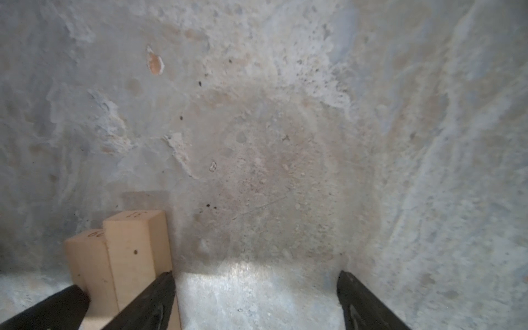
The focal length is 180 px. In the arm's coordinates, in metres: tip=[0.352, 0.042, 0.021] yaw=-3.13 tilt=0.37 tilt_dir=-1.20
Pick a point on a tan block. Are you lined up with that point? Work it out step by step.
Tan block: pixel (136, 234)
Spot straight below the gripper: (254, 274)
Error right in the image ≈ -0.056 m
Error up in the image ≈ 0.026 m
Image right, in the arm's axes = (cos(yaw), sin(yaw)) = (cos(-3.13), sin(-3.13)) = (-1.000, -0.012)
Image up, in the arm's axes = (-sin(yaw), cos(yaw)) = (0.012, -1.000)
Move = error right × image right + error up × image up = -0.056 × (-1.000, -0.012) + 0.026 × (0.012, -1.000) = (0.056, -0.025) m
Goal = tip + move = (0.352, 0.042) + (0.056, -0.025) = (0.408, 0.017) m
Length of the move = √(0.056² + (-0.025)²) = 0.061 m
Lined up (within 0.02 m)? 0.061 ≥ 0.02, so no
